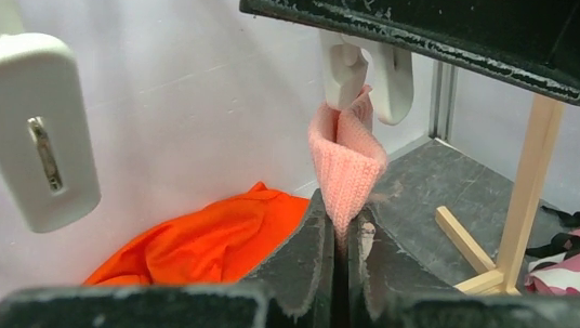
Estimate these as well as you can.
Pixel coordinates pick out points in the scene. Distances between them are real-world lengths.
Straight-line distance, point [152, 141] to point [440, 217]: 37.1cm.
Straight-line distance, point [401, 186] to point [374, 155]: 59.1cm.
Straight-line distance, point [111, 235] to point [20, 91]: 52.1cm.
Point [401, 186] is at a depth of 68.8cm.
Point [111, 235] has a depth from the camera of 56.6cm.
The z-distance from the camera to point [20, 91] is 7.9cm.
